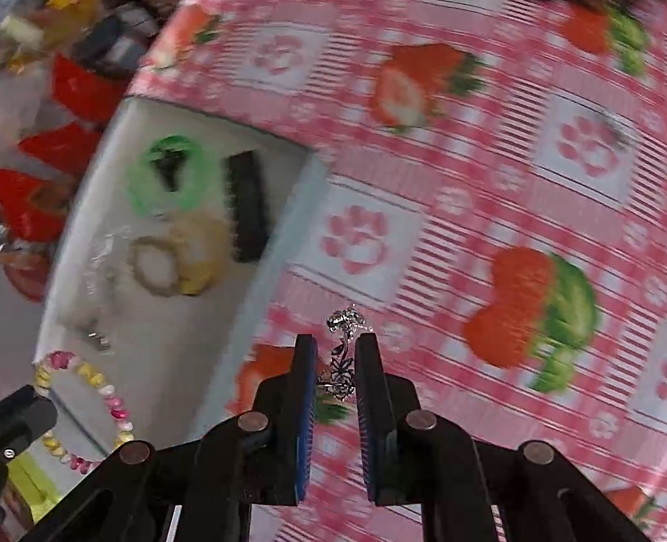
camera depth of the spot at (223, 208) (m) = 0.278
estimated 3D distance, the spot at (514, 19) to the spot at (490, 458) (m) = 0.308
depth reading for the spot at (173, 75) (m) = 0.323
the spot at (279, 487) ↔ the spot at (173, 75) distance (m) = 0.377
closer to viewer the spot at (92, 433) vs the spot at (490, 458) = spot at (490, 458)
